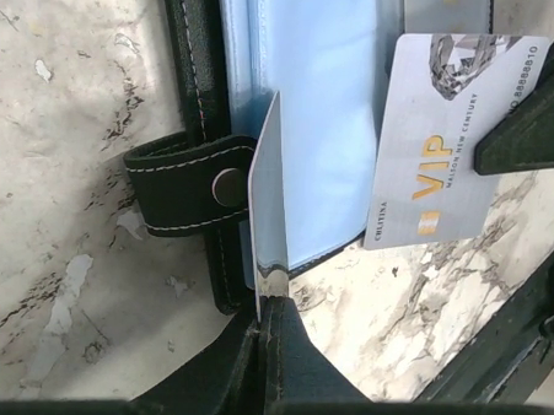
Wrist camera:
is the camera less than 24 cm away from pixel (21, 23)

yep

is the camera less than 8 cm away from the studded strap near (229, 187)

nope

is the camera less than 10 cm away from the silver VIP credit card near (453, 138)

nope

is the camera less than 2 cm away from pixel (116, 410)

nope

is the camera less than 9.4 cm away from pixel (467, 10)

nope

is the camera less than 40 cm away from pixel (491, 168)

yep

